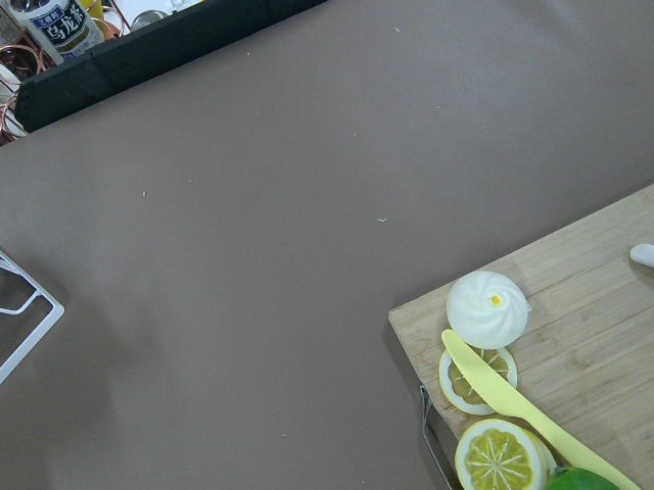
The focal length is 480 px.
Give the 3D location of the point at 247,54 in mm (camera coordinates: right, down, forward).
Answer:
(-86, -209, 514)

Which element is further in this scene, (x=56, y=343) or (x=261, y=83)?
(x=261, y=83)

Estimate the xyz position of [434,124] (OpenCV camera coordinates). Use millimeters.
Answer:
(104, -120, 462)

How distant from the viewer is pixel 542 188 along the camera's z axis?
1.404 ft

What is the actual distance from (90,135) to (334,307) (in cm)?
31.8

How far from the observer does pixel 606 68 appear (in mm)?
465

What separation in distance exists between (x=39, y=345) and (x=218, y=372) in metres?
0.168

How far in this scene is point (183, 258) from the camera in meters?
0.438

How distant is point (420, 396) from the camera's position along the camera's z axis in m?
0.376

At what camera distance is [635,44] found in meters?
0.471

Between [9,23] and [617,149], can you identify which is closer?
[617,149]

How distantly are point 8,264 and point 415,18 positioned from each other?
0.473 m

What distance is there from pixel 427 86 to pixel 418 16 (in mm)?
91

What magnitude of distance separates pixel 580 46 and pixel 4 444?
646 millimetres

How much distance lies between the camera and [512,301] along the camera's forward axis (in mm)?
345

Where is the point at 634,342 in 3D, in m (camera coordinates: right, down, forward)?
(0.234, 0.072, 0.361)

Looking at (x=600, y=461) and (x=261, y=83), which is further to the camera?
(x=261, y=83)

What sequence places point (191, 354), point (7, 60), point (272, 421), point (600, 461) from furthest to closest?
point (7, 60) > point (191, 354) > point (272, 421) > point (600, 461)

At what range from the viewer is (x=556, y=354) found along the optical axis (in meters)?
0.363

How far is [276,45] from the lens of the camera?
0.514 metres

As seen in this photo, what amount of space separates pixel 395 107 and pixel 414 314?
213 mm

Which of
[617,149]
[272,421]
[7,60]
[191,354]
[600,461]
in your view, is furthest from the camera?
[7,60]

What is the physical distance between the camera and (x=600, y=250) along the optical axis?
0.389 m
